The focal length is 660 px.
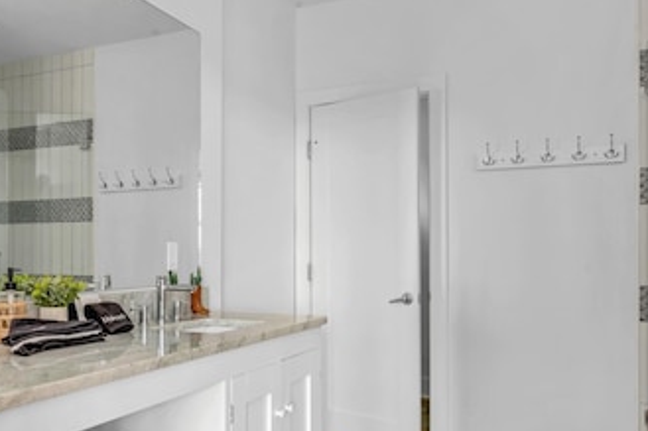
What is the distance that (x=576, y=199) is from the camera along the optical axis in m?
3.50

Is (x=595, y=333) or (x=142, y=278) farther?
(x=595, y=333)

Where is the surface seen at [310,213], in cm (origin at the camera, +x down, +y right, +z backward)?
(-1, -9, -392)

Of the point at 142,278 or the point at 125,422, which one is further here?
the point at 142,278

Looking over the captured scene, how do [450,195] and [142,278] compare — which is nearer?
[142,278]

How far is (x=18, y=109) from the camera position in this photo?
1.96 metres

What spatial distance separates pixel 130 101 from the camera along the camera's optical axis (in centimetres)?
249

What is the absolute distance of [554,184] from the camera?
3.54 metres

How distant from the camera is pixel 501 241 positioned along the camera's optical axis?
11.9 feet

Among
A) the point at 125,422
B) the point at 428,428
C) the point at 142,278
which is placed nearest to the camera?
the point at 125,422

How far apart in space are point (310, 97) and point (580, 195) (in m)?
1.58

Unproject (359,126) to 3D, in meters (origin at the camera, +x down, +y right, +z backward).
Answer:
(-0.48, 0.18, -3.78)

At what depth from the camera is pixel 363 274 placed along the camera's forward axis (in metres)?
3.74

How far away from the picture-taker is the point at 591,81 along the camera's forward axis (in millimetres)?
3503

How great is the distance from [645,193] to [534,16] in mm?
1053

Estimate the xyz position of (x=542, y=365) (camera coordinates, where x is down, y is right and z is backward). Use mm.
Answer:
(781, 1117, -3511)

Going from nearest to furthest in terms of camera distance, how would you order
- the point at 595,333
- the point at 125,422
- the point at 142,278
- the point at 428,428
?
1. the point at 125,422
2. the point at 142,278
3. the point at 595,333
4. the point at 428,428

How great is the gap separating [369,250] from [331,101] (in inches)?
36.3

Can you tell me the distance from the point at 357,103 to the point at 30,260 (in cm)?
225

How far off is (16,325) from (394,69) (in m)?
2.73

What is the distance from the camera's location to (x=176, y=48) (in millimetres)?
2716

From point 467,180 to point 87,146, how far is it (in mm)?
2142

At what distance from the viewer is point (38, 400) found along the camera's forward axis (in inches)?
46.4
